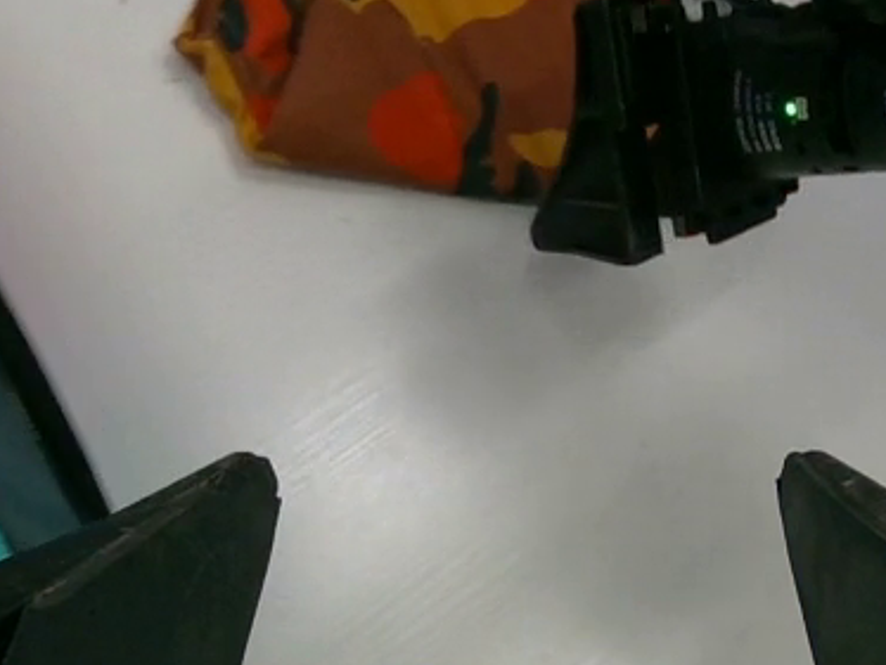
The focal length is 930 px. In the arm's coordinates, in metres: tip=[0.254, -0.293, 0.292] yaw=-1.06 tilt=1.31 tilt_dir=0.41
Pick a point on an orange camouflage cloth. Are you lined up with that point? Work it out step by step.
Orange camouflage cloth: at (380, 22)
Going straight down, the gripper lands at: (321, 650)
Error right in the picture ≈ -0.004 m
Error up in the picture ≈ 0.305 m
Picture right, in the arm's axes = (cos(yaw), sin(yaw)) = (cos(-1.06), sin(-1.06)) = (0.489, -0.872)
Picture up, in the arm's axes = (-sin(yaw), cos(yaw)) = (0.872, 0.489)
Move = error right × picture right + error up × picture up = -0.004 × (0.489, -0.872) + 0.305 × (0.872, 0.489) = (0.264, 0.153) m
New position = tip + move = (0.254, -0.293) + (0.264, 0.153) = (0.518, -0.140) m
Length of the move = √(0.264² + 0.153²) = 0.305 m
Lined up (within 0.02 m)? 0.305 ≥ 0.02, so no
